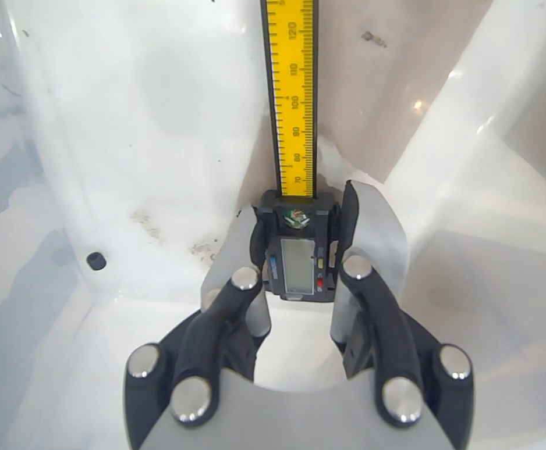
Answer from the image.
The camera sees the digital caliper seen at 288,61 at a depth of 76 millimetres.
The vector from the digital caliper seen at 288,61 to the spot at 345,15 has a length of 23 millimetres.
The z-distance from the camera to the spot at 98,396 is 154 millimetres.
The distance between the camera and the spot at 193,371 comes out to 67 millimetres.
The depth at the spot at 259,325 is 91 millimetres.
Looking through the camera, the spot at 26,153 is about 111 millimetres away.
